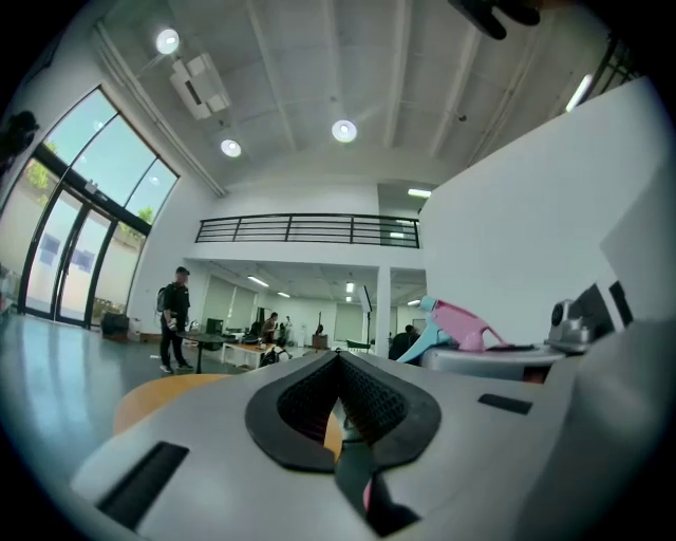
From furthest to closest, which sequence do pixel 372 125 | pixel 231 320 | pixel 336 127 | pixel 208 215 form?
pixel 231 320, pixel 208 215, pixel 372 125, pixel 336 127

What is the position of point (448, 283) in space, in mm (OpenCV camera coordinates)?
(1620, 171, 2057)

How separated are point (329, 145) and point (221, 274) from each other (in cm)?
515.0

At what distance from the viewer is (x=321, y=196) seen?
3.593 m

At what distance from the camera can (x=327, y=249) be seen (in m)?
2.968

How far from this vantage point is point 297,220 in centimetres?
339.3

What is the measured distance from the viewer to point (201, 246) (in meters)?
3.248

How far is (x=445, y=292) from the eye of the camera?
6.979ft

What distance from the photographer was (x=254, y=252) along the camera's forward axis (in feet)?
10.085

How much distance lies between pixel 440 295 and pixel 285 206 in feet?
12.127

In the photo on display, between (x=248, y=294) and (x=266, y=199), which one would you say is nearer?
(x=266, y=199)

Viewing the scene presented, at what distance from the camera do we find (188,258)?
10.482 feet

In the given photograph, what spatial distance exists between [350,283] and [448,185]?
119.48 inches

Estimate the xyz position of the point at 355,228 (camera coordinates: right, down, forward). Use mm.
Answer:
(376, -904, 3250)

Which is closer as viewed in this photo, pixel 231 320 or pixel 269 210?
pixel 269 210

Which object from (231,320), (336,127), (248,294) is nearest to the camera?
(336,127)

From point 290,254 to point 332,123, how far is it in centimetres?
343.0

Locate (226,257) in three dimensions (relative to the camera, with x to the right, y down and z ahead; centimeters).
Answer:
(-243.6, -32.5, 309.8)

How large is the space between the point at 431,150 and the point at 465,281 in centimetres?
403.8

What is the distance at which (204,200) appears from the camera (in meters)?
3.539

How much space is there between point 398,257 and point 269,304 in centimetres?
649.3

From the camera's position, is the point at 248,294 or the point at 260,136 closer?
the point at 260,136

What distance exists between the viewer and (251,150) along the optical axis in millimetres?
3576
